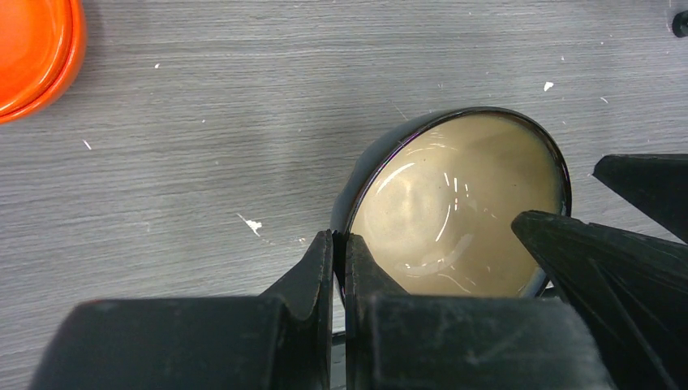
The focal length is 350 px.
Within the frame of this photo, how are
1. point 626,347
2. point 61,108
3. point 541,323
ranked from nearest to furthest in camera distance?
point 541,323 < point 626,347 < point 61,108

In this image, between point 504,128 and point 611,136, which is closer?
point 504,128

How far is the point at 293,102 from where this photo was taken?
0.257 meters

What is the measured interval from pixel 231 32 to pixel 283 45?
0.036 meters

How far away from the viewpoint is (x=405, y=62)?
0.273 m

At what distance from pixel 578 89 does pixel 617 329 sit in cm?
26.3

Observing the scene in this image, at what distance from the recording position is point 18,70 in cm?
18.0

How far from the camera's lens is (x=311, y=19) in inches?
9.93

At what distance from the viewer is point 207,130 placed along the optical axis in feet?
0.807

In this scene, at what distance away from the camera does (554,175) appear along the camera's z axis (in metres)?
0.167

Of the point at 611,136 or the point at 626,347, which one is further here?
the point at 611,136

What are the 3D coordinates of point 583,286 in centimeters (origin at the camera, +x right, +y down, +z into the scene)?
(9.5, 3.5, 13.7)

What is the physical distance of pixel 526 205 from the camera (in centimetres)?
18.1

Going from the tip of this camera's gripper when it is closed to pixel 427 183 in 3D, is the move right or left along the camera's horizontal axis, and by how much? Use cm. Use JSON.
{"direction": "right", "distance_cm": 4.9}

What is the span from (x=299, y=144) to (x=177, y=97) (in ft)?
0.293

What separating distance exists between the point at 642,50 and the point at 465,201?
0.284m

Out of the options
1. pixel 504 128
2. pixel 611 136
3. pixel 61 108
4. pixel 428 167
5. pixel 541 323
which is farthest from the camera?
pixel 611 136

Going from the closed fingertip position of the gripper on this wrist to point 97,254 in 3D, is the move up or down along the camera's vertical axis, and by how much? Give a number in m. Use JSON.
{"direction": "down", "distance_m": 0.022}

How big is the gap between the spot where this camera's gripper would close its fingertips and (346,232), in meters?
0.018

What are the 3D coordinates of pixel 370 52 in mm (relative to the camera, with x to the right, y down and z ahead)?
(20, -110, 266)

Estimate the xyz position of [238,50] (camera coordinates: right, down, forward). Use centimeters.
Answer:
(-7.3, -10.2, 24.4)

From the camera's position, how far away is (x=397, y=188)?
19.7 cm

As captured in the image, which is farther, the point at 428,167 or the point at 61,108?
the point at 61,108

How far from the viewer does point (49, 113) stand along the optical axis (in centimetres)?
22.2

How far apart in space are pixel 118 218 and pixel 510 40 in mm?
334

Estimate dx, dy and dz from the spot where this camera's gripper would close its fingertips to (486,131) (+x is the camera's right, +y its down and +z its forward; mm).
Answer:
(68, -48, 12)

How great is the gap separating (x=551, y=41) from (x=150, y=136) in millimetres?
332
